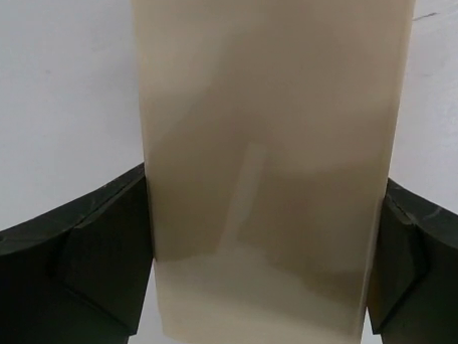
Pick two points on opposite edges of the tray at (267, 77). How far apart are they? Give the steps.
Real size: about 6.7 cm
Edges: (142, 117), (396, 117)
Apparent size = 396 - 142 = 254 px
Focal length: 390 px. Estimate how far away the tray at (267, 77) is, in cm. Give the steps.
Distance from the camera = focal length * real size / apparent size = 390 * 6.7 / 254 = 10.3 cm
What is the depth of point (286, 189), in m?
0.11
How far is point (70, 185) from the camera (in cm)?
26.1
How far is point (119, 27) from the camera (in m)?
0.19
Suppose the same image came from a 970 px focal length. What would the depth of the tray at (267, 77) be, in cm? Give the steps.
Distance from the camera = focal length * real size / apparent size = 970 * 6.7 / 254 = 25.6 cm
